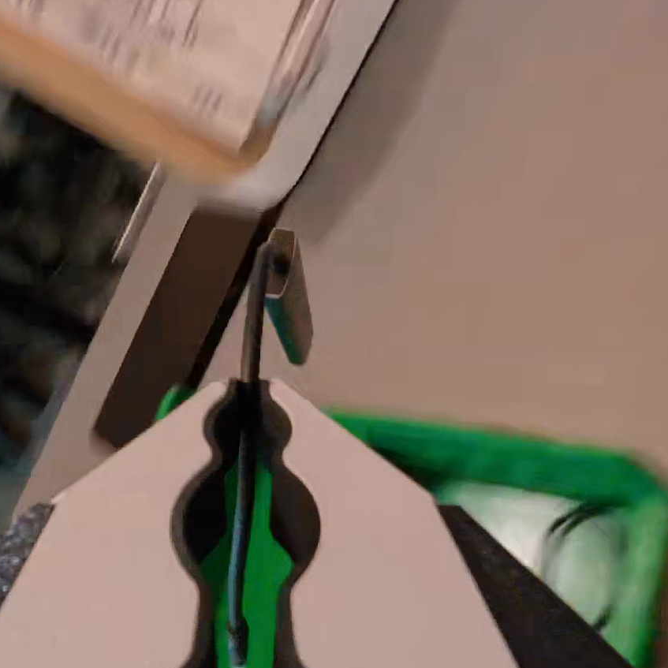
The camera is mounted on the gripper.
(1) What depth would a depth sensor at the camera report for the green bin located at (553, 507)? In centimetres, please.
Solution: 37.2
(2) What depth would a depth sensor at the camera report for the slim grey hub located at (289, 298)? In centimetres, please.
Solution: 16.0
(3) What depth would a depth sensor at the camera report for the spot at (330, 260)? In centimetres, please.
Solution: 53.4
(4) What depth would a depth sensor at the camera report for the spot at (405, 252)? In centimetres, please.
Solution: 49.9
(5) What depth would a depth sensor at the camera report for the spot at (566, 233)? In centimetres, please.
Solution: 44.3
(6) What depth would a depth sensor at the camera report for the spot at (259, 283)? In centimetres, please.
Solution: 15.4
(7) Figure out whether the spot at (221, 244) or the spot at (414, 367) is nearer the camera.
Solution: spot at (414, 367)
